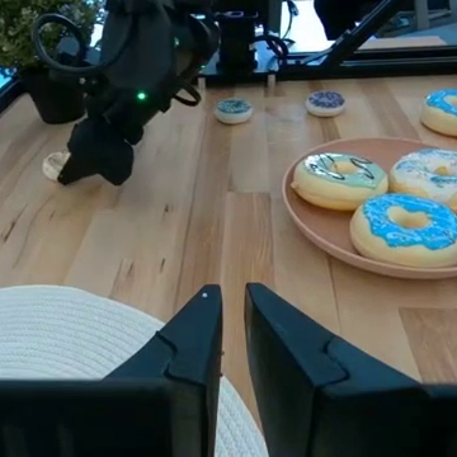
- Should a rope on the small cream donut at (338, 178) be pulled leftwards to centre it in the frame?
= yes
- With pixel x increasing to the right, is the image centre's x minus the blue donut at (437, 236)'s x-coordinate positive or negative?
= negative
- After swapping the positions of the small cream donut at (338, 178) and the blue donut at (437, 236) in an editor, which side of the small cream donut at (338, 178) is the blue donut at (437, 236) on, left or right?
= left
